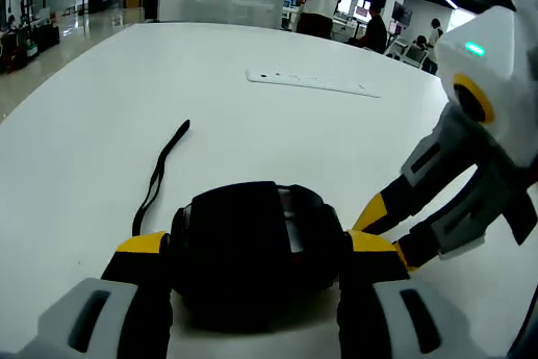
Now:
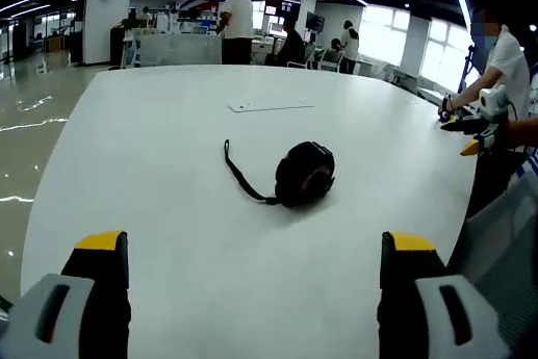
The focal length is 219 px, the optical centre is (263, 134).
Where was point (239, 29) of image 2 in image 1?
[319, 5]
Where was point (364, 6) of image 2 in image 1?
[453, 9]
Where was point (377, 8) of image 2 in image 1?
[465, 13]
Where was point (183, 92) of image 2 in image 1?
[203, 49]
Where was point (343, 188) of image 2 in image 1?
hidden
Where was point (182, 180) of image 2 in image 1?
[83, 169]
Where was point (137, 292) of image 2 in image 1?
out of view
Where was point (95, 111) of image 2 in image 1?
[90, 62]
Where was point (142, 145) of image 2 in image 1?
[90, 107]
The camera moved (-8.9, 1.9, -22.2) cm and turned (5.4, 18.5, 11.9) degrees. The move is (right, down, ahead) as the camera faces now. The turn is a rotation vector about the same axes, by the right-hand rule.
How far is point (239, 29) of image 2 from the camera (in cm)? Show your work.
Match in image 1: (319, 5)
Lens distortion: too large to triangulate
Estimated depth ≈ 272.4 cm
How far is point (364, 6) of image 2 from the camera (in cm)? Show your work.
Match in image 1: (453, 9)
Lens distortion: too large to triangulate
Estimated depth ≈ 553.2 cm
